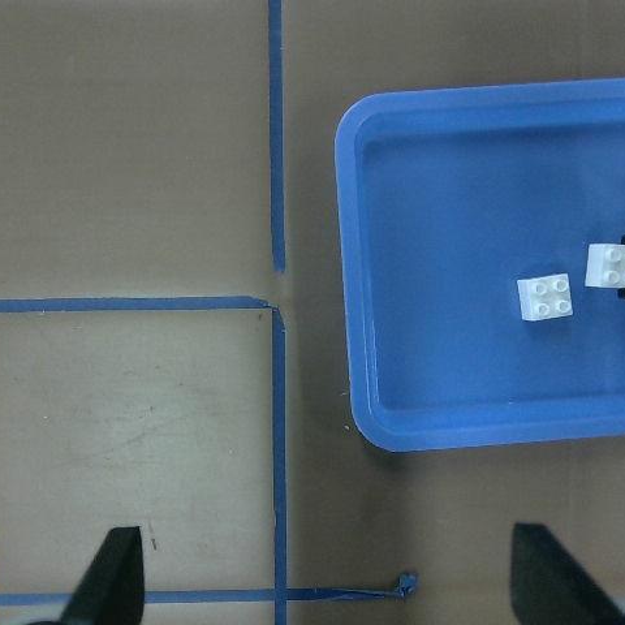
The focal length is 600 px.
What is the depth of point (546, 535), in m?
0.136
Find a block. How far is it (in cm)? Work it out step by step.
Position in the image: (544, 296)
Endpoints: (542, 276), (547, 318)
Size in the image = sqrt((547 - 542)^2 + (318 - 276)^2) = 42 px
Actual size ≈ 3.3 cm
Depth = focal length * actual size / size in the image = 600 * 3.3 / 42 = 47.1 cm
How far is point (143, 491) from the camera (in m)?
0.487
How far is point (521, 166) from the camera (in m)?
0.474
